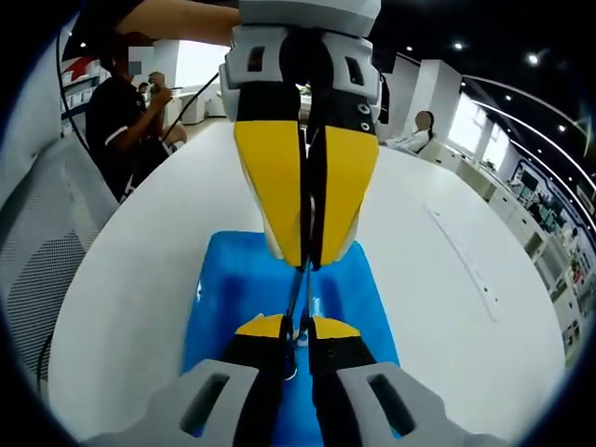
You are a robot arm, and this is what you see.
How far is the surface at 340,165 from me, looking through this camera? No need to be exact.
Answer:
It's roughly 6 centimeters from the lens.
Between the surface at 383,385 and the surface at 396,199, how far is it? No need to be exact.
Answer:
roughly 37 centimeters
From the camera's point of view, which is nearer: the surface at 314,277 or the surface at 379,342?
Answer:
It's the surface at 379,342.
Can you tell me which is farther away, the surface at 383,385 or the surface at 287,280?
Answer:
I'd go with the surface at 287,280.
Which one is closer to the lens, the surface at 396,199 or the surface at 396,299, in this image?
Answer:
The surface at 396,299 is the nearer one.
Using depth, how far is the surface at 287,280 from the surface at 396,299? No need to be exact.
Answer:
~12 centimeters
